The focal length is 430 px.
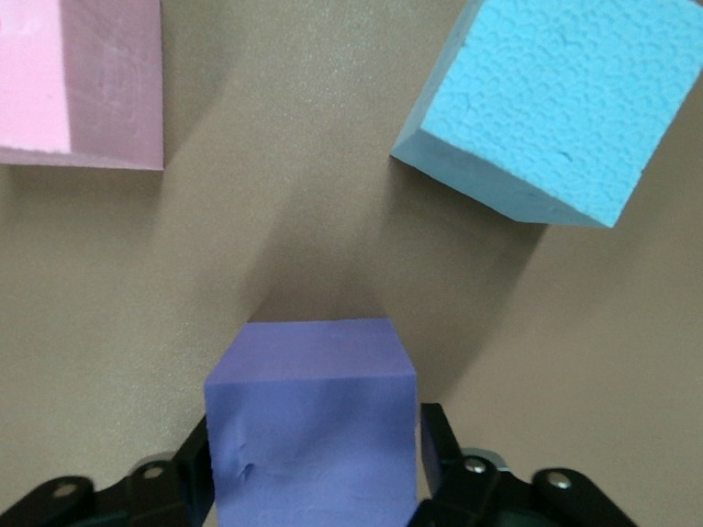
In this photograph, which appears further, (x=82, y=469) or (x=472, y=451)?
(x=82, y=469)

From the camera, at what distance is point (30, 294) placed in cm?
17.0

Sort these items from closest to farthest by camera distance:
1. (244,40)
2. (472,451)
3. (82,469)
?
1. (472,451)
2. (244,40)
3. (82,469)

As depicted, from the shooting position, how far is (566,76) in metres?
0.106

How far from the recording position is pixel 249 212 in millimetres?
169

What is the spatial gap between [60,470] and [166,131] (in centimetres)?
15.2

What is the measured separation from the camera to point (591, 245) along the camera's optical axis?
0.574 ft

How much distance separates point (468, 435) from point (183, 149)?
168mm

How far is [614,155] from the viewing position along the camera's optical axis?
10.9cm

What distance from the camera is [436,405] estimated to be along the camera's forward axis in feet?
0.487

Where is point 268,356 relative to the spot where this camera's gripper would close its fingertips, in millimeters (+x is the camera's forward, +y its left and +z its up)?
(-28, 16, 31)

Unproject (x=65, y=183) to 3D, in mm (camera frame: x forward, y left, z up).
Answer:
(165, 113, 32)

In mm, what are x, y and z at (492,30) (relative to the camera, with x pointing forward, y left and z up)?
(104, -34, 58)

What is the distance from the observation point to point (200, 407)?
0.590 ft

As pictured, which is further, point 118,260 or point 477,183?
point 118,260

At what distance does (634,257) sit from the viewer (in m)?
0.177

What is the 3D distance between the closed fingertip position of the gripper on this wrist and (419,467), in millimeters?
52

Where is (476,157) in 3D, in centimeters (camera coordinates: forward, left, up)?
(11.1, -3.2, 2.8)

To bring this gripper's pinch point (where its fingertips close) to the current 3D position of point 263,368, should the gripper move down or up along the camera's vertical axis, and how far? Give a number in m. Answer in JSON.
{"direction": "up", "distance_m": 0.029}

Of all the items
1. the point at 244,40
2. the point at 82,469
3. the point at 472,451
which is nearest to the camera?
the point at 472,451

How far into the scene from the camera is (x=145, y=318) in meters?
0.173

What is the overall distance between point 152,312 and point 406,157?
119 millimetres

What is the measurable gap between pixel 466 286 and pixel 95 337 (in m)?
0.154

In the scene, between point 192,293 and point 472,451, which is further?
point 192,293

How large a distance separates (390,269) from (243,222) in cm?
6.2

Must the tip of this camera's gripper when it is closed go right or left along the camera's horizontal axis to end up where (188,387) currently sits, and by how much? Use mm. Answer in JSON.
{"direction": "left", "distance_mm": 59}

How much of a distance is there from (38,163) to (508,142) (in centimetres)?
14.4
